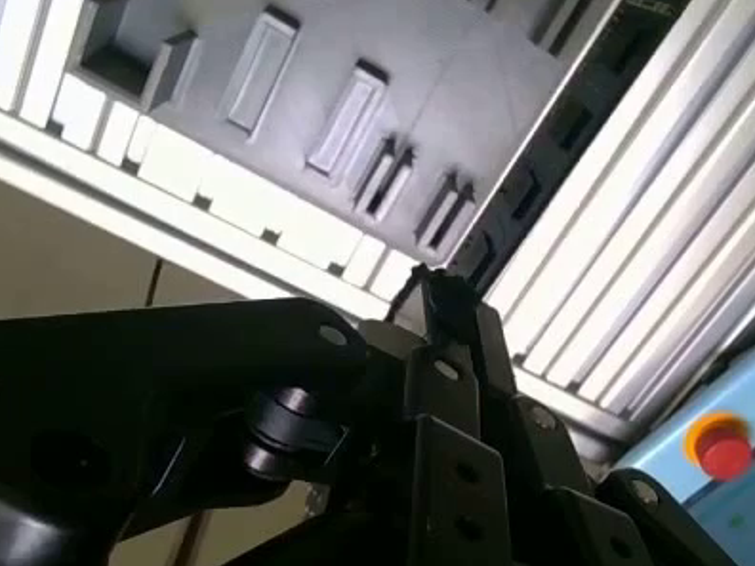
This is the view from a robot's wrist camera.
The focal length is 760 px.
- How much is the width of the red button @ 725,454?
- 2.8 centimetres
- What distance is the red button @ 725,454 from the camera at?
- 40.8 centimetres
